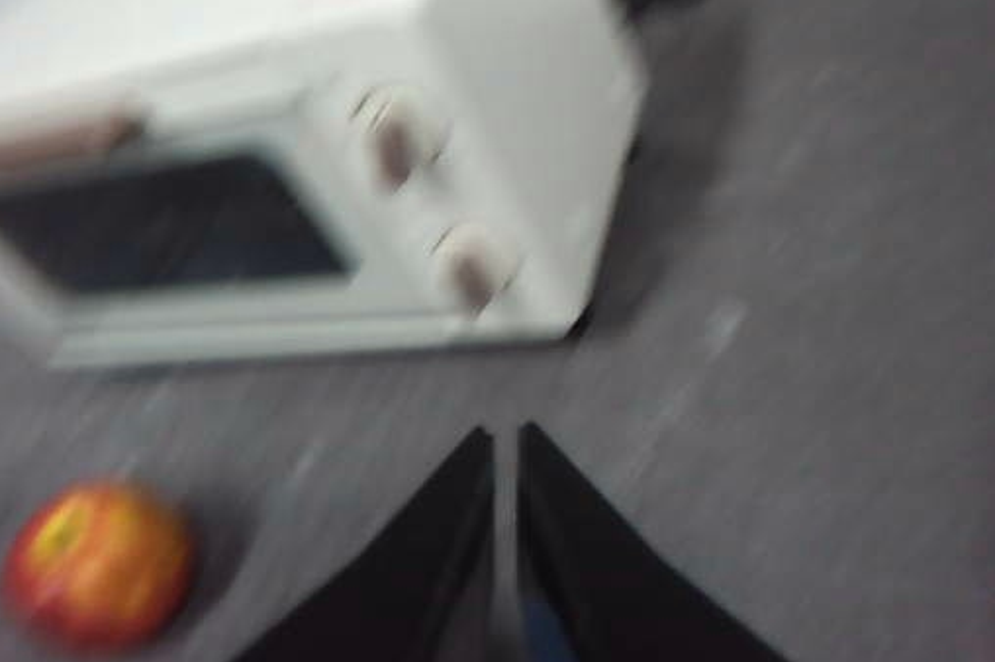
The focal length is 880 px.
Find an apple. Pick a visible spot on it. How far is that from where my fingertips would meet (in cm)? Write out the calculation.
Where the fingertips would meet: pixel (508, 452), depth ≈ 12.3 cm
Apple: pixel (98, 561), depth ≈ 36.9 cm
Ahead = object depth − fingertip depth = 36.9 − 12.3 = 24.6 cm
Right of the fingertips ≈ -16.8 cm
Down from the fingertips ≈ 10.4 cm
Total distance = √(ahead² + right² + down²) = √(24.6² + (-16.8)² + 10.4²) = 31.6 cm
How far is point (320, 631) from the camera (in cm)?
7.3
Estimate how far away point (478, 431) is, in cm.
12.4
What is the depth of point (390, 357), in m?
0.482
